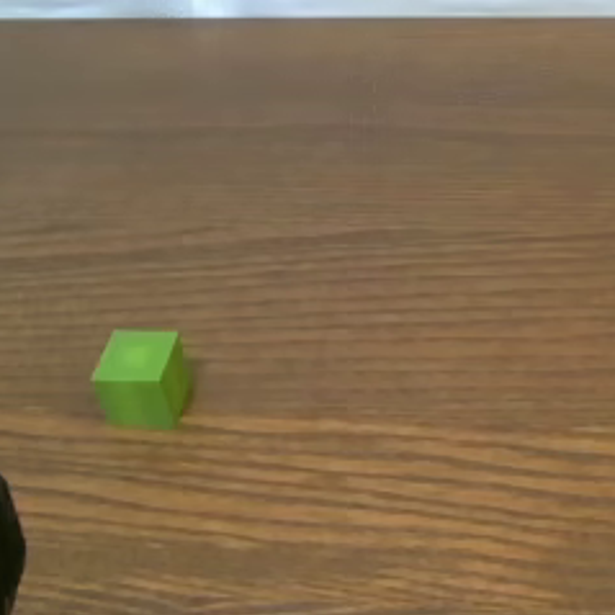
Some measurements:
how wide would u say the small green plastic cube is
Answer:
0.03 meters
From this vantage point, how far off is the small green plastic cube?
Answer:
0.31 meters
